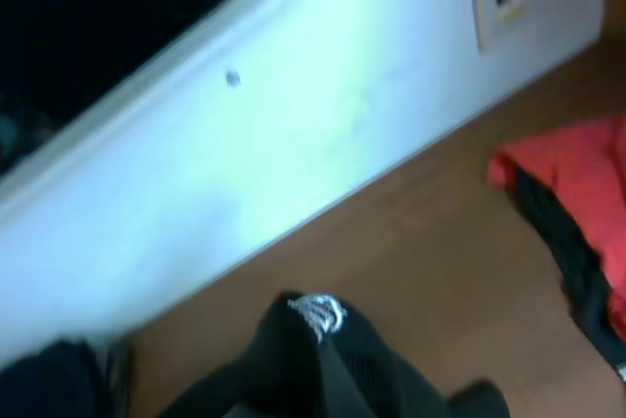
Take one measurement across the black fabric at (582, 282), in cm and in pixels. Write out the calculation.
Real size ≈ 25.5 cm
Endpoints: (533, 178), (622, 364)
Apparent size = √((622 - 533)² + (364 - 178)²) = 206 px
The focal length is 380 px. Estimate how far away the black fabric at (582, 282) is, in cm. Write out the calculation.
Depth = focal length × real size / apparent size = 380 × 25.5 / 206 = 47.0 cm
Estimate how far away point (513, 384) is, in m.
0.47
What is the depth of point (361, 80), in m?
0.58
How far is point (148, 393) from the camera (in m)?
0.72
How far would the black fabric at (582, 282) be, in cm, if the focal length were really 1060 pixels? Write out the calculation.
Depth = focal length × real size / apparent size = 1060 × 25.5 / 206 = 131.2 cm
